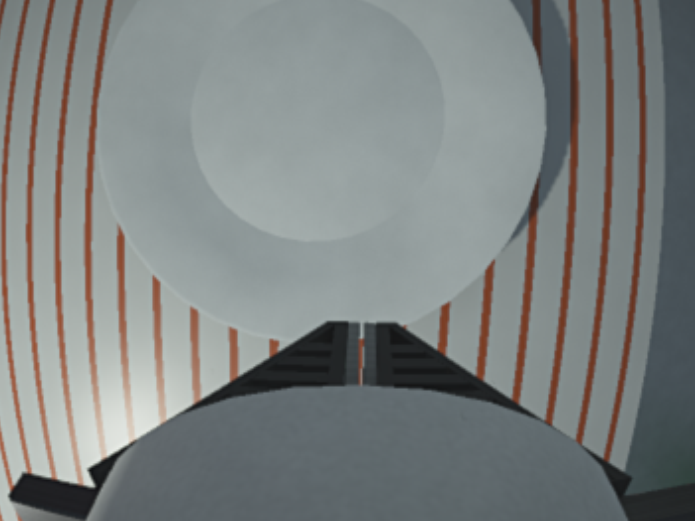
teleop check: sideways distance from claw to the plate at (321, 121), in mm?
From here, 26 millimetres to the left.
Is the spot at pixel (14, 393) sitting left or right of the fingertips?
left
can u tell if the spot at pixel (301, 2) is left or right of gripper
Hmm, left.
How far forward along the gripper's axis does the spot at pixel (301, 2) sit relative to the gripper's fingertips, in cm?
Close to 23.3 centimetres.
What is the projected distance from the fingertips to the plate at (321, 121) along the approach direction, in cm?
21.0 centimetres or so.
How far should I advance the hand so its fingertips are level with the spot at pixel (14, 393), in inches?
I'd say 6.1 inches.
